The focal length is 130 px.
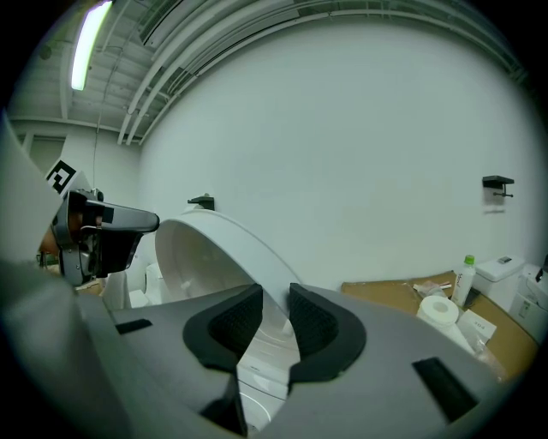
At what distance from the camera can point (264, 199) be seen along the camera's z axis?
0.632 m

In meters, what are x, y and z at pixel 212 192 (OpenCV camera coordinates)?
(-0.401, -0.183, 0.777)

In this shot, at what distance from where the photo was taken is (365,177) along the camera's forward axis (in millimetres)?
445

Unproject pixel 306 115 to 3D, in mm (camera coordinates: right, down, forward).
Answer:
(152, -510, 512)

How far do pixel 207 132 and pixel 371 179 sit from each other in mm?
1066

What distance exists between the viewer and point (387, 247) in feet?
1.394

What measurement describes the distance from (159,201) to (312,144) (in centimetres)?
160.4

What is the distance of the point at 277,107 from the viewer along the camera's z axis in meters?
0.562

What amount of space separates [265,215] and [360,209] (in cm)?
42.8

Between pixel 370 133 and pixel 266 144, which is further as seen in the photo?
pixel 266 144

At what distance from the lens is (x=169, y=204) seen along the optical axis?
3.452ft

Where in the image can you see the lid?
[214,249]

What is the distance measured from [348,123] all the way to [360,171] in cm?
23.5

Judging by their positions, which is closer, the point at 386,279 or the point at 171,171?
the point at 386,279

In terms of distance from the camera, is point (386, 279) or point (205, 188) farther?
point (205, 188)

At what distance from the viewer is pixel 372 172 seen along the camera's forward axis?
0.430 meters

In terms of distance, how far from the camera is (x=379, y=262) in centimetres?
43.9

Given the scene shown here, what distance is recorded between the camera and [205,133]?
0.786 metres
